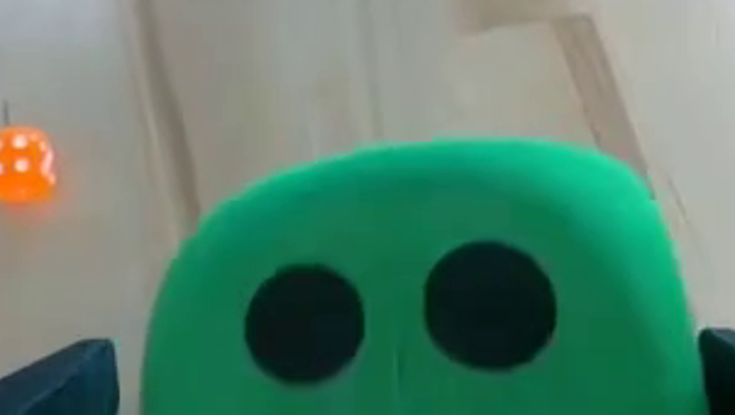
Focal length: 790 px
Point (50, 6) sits 21cm from the camera.
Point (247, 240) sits 11cm from the camera.
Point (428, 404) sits 11cm from the camera.
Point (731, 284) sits 20cm from the camera.
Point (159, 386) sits 11cm from the camera.
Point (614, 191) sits 11cm from the camera.
